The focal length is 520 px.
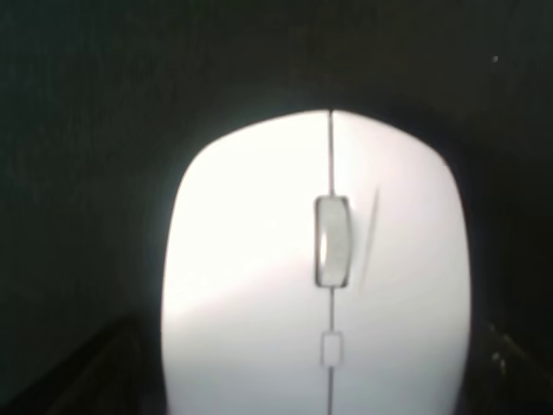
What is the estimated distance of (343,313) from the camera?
3.55 inches

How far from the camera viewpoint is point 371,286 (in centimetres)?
9.1

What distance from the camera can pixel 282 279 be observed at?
90 millimetres

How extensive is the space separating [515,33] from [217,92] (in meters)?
0.065

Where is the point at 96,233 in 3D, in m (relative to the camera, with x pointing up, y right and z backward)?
(-0.006, -0.039, -0.116)

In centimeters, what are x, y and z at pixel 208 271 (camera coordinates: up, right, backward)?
(-1.2, -1.2, -9.1)

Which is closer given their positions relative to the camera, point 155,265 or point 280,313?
point 280,313

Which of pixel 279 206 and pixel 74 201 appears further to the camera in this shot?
pixel 74 201

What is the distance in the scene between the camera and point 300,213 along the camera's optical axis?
0.300 feet

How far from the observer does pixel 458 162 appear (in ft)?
0.392

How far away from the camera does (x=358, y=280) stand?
0.298 feet

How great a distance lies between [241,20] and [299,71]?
0.016 metres

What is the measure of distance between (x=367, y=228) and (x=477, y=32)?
0.053m

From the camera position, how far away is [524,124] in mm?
119

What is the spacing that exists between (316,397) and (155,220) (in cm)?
5.2

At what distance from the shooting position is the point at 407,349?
0.091 m
